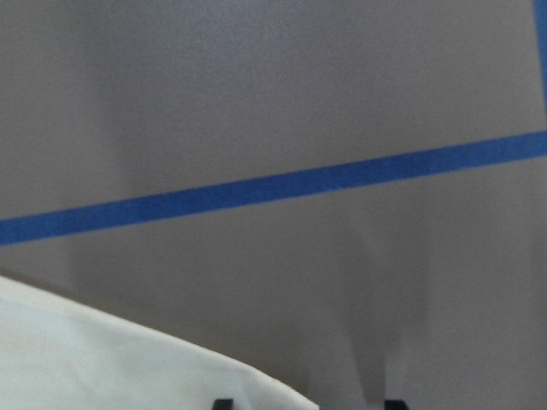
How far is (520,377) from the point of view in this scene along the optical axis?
162 millimetres

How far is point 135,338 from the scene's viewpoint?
0.510 feet

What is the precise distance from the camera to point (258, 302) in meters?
0.158

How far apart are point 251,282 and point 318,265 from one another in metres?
0.028

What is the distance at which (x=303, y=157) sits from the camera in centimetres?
15.6

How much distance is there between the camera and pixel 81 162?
6.06 inches

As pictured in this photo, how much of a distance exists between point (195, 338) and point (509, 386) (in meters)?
0.131

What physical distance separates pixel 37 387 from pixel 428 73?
198 mm

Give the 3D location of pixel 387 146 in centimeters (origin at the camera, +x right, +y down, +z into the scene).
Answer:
(4.5, -2.3, 15.6)

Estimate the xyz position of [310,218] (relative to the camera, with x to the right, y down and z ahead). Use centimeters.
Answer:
(1.4, 0.6, 15.7)

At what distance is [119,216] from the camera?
155 mm

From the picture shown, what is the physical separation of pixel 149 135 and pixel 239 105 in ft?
0.122

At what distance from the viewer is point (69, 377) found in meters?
0.156

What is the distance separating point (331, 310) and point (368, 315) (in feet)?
0.051

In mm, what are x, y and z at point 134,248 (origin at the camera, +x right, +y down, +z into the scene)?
(-55, 18, 156)

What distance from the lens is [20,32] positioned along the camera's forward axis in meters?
0.151

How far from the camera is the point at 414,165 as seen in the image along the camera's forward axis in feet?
0.513

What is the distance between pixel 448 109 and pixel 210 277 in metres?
0.115
